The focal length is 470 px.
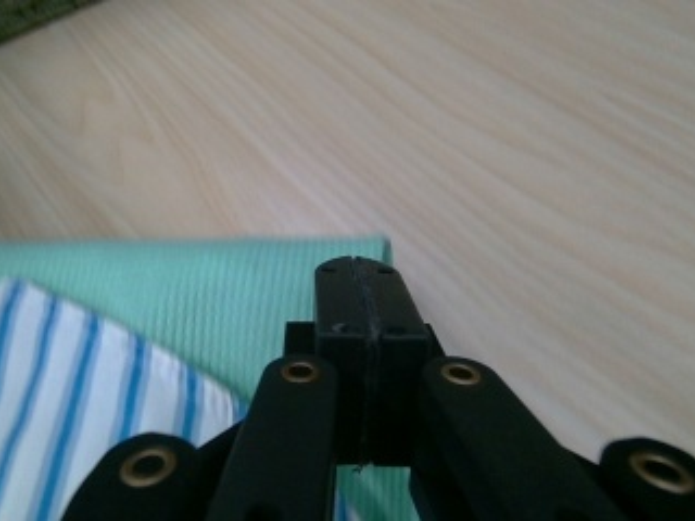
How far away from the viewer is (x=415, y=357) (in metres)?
0.073

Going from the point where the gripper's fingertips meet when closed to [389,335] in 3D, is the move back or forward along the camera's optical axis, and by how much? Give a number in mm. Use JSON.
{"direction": "back", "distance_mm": 40}

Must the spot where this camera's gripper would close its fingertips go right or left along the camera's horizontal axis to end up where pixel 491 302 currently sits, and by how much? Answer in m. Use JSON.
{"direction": "right", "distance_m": 0.049}

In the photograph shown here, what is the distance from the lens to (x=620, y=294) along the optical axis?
16.4cm

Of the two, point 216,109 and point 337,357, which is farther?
point 216,109

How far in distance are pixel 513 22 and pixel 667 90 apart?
0.074m

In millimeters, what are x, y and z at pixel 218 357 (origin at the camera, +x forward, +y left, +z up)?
(138, 39, -29)

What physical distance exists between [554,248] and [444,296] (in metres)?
0.044

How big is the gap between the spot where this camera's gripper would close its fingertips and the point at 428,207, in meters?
0.080

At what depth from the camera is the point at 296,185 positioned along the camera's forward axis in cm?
18.8

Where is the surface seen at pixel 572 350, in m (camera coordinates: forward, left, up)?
(0.154, -0.070, -0.028)

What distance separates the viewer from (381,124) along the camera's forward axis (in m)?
0.203

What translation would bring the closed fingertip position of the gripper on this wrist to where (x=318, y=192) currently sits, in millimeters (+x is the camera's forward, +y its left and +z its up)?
(73, 11, 33)

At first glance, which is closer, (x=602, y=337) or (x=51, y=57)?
(x=602, y=337)

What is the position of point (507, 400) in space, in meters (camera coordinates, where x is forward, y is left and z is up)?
(0.063, -0.020, -0.018)

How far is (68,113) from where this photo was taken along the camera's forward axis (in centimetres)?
21.3

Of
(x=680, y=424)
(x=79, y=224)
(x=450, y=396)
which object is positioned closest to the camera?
(x=450, y=396)

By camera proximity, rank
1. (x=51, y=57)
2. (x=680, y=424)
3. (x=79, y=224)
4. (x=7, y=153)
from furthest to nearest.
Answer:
(x=51, y=57) → (x=7, y=153) → (x=79, y=224) → (x=680, y=424)

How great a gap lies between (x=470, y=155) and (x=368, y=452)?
0.146m

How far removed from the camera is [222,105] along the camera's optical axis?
0.693 ft

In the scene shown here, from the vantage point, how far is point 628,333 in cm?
15.7

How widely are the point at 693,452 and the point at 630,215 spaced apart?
3.15 inches

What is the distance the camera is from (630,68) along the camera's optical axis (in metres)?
0.218

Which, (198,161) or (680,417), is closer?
(680,417)

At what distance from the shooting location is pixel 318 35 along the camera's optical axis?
235mm

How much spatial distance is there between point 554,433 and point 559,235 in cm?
6.9

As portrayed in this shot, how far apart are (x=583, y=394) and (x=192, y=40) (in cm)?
23.3
